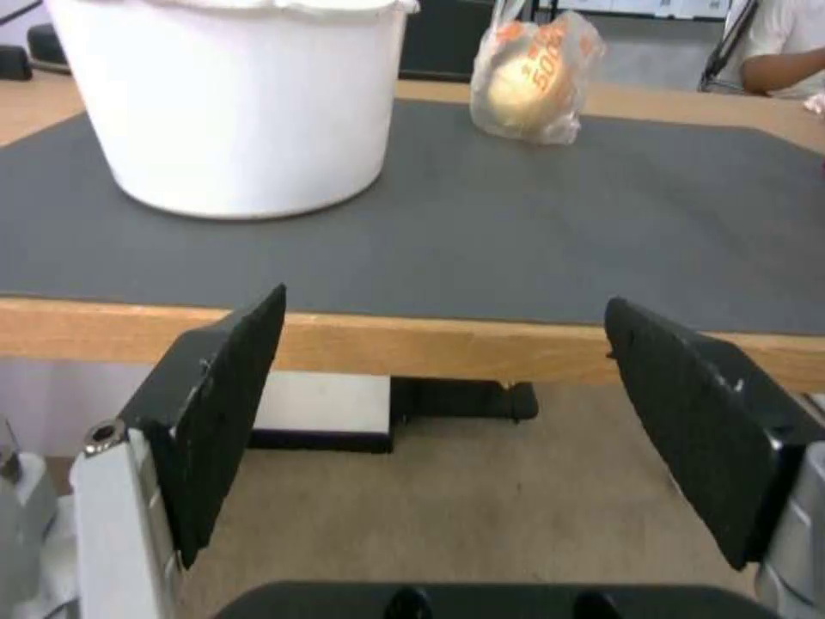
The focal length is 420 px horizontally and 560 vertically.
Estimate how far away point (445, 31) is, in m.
0.630
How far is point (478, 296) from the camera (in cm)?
23.7
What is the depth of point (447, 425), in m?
1.256
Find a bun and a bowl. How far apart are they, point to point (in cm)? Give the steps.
Bun: pixel (528, 82), depth: about 40.5 cm
Bowl: pixel (232, 103), depth: about 22.7 cm
Difference in the image plane: about 22.6 cm
Depth difference = 40.5 - 22.7 = 17.8 cm
Distance = sqrt(difference in the image plane^2 + depth difference^2) = sqrt(22.6^2 + 17.8^2) = 28.8 cm
